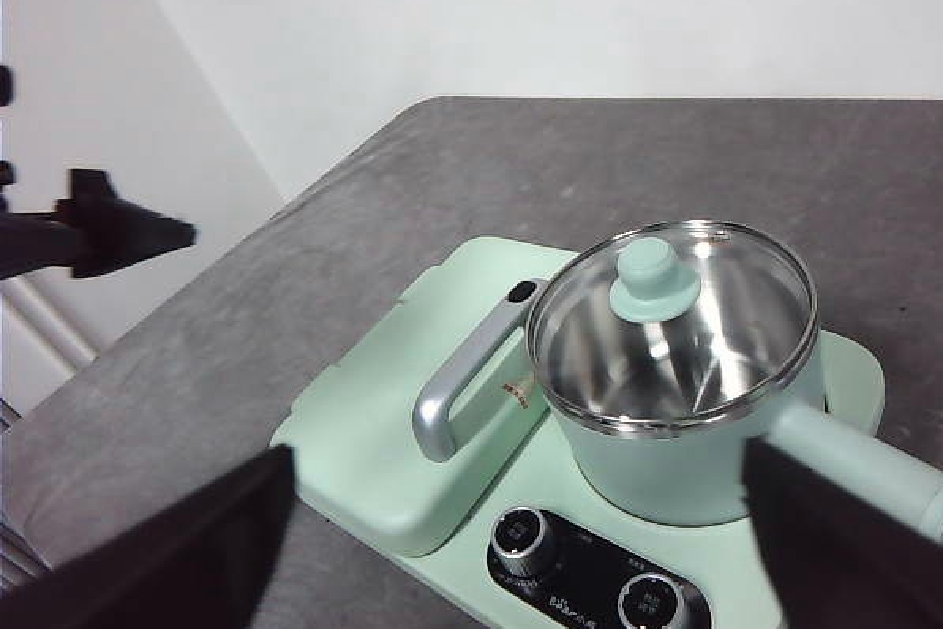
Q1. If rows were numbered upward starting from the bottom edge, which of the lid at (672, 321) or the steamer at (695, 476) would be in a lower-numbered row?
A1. the steamer

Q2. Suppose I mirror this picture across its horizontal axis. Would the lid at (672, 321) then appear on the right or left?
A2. right

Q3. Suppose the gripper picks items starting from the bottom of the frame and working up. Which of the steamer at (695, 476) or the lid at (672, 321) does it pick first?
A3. the steamer

